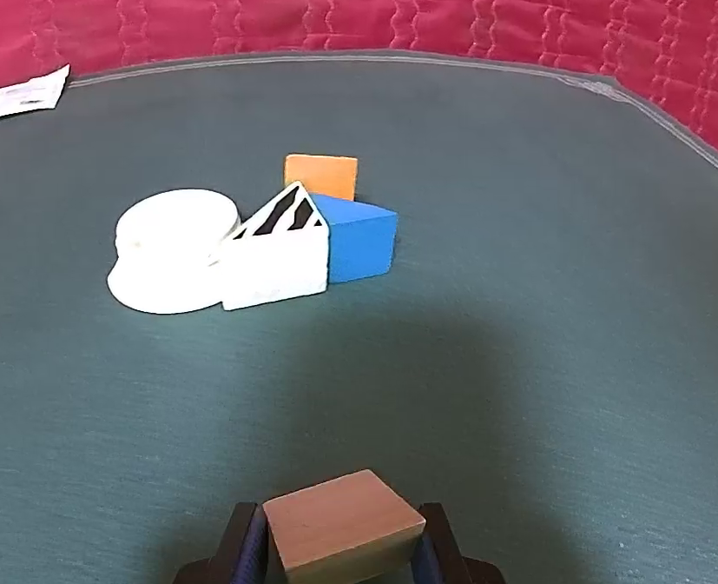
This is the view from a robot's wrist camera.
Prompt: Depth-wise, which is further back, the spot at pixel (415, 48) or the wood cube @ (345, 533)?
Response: the spot at pixel (415, 48)

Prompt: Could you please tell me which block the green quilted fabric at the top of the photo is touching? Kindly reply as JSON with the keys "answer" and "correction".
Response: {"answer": null, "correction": "The quilted fabric at the top is red or pinkish red, not green, and it isn't touching any block."}

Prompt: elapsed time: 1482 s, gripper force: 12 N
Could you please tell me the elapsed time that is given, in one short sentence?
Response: The elapsed time is 1482 s.

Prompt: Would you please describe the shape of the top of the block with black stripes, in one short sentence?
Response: Its top is triangular.

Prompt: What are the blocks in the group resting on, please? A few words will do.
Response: A dark green, smooth surface

